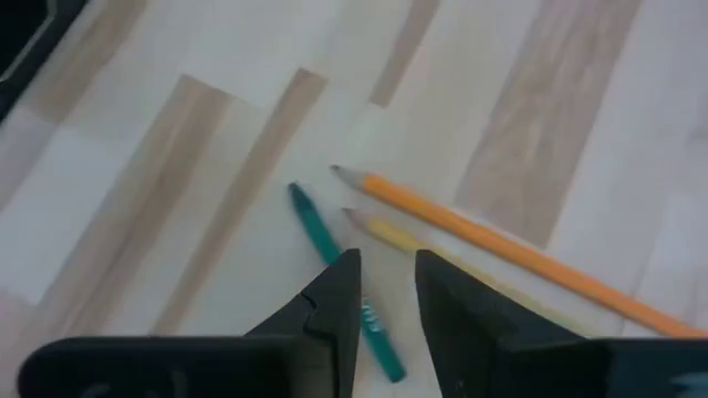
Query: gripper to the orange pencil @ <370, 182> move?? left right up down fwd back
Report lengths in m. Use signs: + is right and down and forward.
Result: -0.004, -0.009, +0.053
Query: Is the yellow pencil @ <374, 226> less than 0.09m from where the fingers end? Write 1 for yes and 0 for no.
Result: 1
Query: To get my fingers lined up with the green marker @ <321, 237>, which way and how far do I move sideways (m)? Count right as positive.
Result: -0.024
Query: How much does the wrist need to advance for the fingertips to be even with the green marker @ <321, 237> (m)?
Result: 0.038
